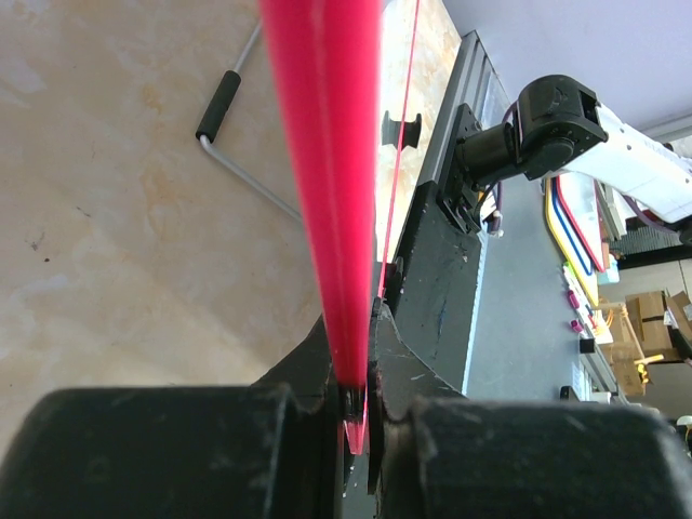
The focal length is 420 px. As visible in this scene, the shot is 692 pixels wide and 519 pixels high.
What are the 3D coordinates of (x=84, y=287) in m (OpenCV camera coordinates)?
(-0.113, 0.011, 0.177)

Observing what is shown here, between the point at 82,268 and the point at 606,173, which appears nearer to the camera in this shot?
the point at 82,268

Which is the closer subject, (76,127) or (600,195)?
(76,127)

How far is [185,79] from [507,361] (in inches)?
17.66

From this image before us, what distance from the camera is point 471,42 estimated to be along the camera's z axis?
0.672 m

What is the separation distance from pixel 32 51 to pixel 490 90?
656 millimetres

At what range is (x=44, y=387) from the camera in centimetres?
15.9

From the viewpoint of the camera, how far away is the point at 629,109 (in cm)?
73.8

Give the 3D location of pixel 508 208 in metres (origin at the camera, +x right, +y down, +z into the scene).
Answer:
(0.236, -0.078, 0.633)

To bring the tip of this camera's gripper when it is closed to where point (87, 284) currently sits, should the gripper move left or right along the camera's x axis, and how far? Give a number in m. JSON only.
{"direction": "left", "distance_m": 0.113}

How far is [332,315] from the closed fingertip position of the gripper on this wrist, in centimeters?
7.6

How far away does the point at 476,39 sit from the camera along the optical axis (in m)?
0.693

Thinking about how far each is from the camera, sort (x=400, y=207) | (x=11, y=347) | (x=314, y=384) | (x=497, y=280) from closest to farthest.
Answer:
(x=314, y=384), (x=11, y=347), (x=400, y=207), (x=497, y=280)

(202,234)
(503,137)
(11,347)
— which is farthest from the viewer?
(503,137)

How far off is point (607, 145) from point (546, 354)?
0.325 m

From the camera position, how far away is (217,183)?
24.0 centimetres

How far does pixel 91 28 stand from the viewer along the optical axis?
201 millimetres

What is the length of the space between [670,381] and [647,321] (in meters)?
0.525

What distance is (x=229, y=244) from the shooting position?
238mm

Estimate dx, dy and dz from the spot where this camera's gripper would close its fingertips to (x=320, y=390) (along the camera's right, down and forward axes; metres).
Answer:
(-0.006, 0.004, -0.074)

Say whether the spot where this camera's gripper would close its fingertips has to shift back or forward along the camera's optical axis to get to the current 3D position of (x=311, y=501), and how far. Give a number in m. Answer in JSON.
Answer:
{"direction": "back", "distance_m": 0.089}

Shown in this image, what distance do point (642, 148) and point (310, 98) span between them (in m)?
0.524

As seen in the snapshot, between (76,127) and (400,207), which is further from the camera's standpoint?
(400,207)

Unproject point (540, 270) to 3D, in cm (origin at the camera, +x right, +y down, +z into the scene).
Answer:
(30.8, 1.7, 68.7)

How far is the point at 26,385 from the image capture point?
0.155 meters

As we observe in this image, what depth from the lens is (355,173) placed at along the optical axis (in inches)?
2.13

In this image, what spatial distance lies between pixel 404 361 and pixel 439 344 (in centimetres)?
30.9
